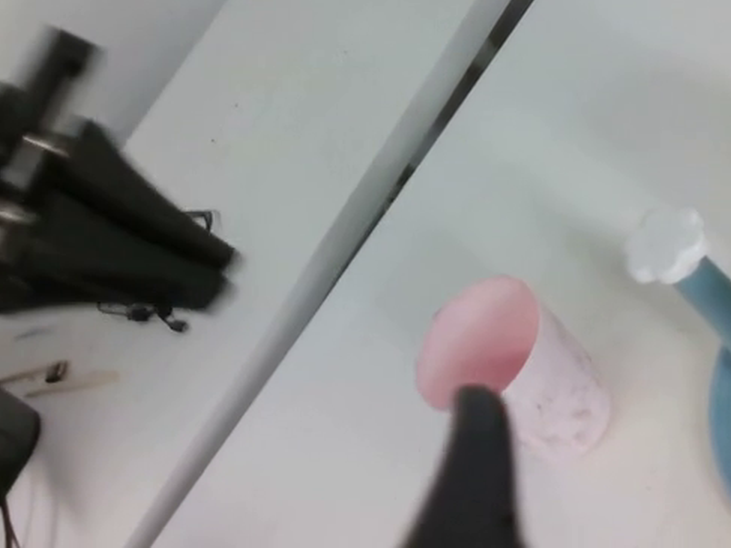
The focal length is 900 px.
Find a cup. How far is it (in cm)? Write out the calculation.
Pixel: (494, 338)
Endpoints: (433, 324), (609, 403)
Size in pixels = √((609 - 433)² + (403 - 324)²) = 193 px
Actual size ≈ 10.2 cm
Distance from the camera = focal length · actual size / size in pixels = 900 · 10.2 / 193 = 47.6 cm
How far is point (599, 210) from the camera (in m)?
0.576
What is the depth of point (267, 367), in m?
0.754
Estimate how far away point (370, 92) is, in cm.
87.4
